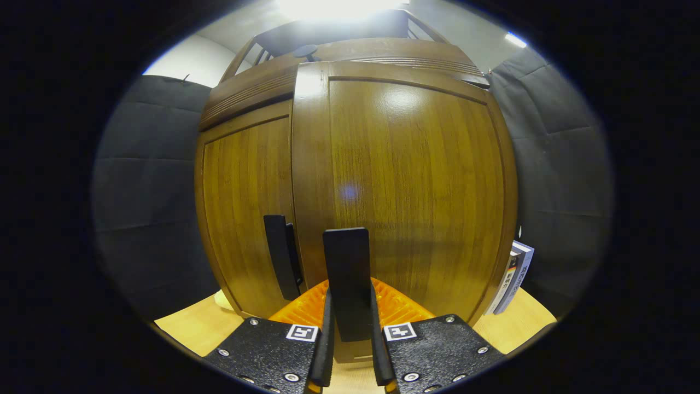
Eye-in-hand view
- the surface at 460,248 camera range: 7 inches
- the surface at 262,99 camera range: 8 inches
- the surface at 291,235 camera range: 7 inches
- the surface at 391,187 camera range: 7 inches
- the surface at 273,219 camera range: 7 inches
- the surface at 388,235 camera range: 7 inches
